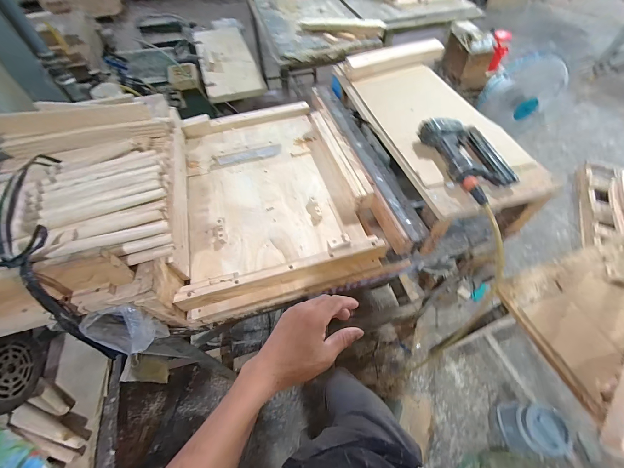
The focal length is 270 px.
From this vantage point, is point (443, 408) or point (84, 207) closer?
point (84, 207)

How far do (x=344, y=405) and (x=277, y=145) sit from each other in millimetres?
845

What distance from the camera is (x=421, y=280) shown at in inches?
60.43

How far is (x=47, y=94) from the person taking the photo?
40.66 inches

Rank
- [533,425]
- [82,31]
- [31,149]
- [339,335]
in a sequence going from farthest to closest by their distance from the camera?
[82,31] > [533,425] > [31,149] > [339,335]

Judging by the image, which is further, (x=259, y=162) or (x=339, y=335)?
(x=259, y=162)

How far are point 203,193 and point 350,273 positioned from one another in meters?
0.551

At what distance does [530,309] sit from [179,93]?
77.85 inches

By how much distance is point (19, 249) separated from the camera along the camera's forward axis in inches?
18.25

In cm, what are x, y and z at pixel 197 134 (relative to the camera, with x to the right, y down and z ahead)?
(-43.8, -38.3, 102.1)

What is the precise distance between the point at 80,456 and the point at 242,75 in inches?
72.60

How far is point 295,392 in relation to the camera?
1295mm

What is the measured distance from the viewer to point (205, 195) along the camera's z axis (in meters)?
0.870

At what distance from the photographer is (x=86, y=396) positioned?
67.0 centimetres

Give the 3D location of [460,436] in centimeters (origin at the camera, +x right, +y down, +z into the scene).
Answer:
(66.4, 90.5, 118.7)

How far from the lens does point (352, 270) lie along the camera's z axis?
68.3cm

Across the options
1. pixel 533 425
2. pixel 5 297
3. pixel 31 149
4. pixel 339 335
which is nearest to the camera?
pixel 339 335

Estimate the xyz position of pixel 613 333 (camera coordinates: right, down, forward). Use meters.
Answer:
(0.754, 0.250, 0.666)

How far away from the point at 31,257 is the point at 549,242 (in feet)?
7.803

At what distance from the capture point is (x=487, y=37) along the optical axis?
167.8 centimetres

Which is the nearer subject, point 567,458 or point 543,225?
point 567,458

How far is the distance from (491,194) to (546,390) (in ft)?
4.067

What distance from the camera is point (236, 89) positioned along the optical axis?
1592mm
